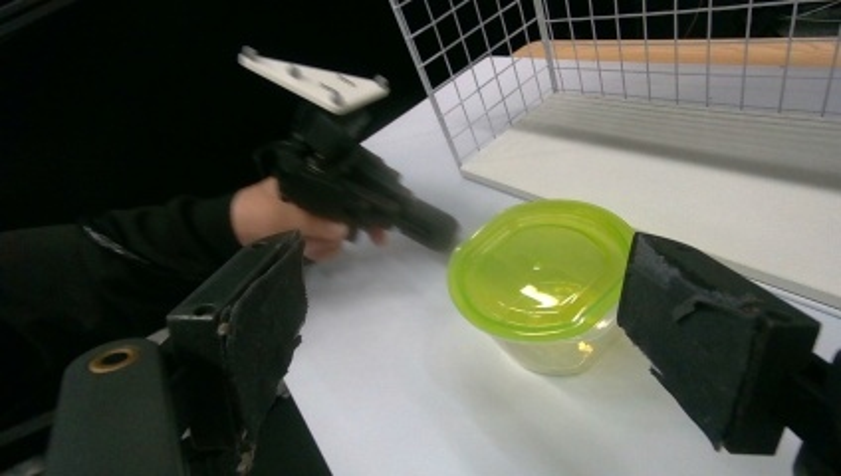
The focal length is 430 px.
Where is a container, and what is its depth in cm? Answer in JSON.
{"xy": [536, 272], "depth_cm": 24.1}
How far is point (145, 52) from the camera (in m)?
0.888
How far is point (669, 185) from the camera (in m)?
0.311
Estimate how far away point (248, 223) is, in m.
0.346
